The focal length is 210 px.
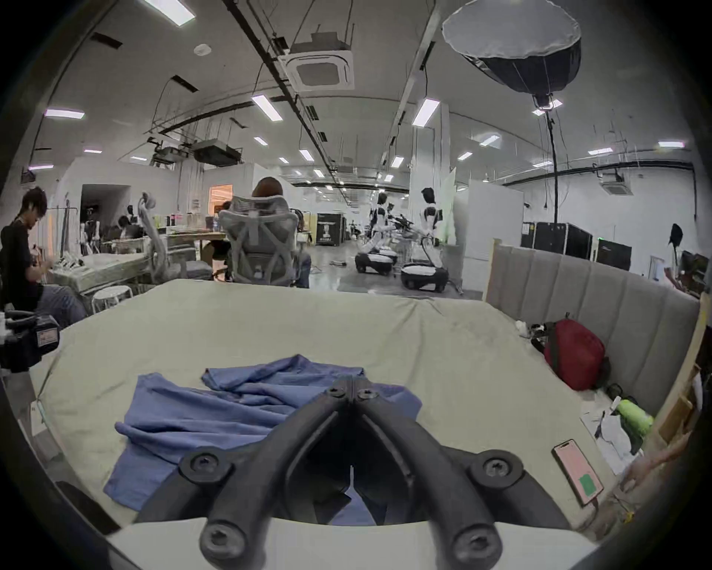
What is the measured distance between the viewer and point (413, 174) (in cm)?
532.4

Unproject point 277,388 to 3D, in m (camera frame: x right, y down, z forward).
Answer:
(-0.147, 0.192, 0.347)

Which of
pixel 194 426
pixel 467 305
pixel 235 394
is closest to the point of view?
pixel 194 426

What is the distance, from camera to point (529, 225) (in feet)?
11.052

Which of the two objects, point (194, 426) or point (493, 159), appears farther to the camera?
point (493, 159)

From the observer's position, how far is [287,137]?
5.906 meters

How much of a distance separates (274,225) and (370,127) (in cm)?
692.4

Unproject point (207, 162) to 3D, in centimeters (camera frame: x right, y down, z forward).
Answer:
(-492.2, -408.6, 509.1)

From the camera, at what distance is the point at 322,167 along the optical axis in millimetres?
7215

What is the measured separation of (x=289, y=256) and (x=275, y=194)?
450 mm

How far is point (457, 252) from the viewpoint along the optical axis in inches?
125.36

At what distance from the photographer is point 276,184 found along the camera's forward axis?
3.768 ft

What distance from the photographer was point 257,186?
3.693ft

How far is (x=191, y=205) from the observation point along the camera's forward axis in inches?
216.84

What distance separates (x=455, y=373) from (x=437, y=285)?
2.593m

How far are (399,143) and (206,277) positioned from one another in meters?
6.865

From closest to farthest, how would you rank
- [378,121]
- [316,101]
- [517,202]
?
[517,202] → [316,101] → [378,121]

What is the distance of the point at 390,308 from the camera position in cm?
93.0

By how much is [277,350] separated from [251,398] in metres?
0.211

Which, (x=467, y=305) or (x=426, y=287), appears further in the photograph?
(x=426, y=287)

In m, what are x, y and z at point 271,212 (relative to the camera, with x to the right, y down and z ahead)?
(-0.496, -0.426, 1.132)

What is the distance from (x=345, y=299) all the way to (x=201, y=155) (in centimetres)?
725.6

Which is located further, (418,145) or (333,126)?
(333,126)
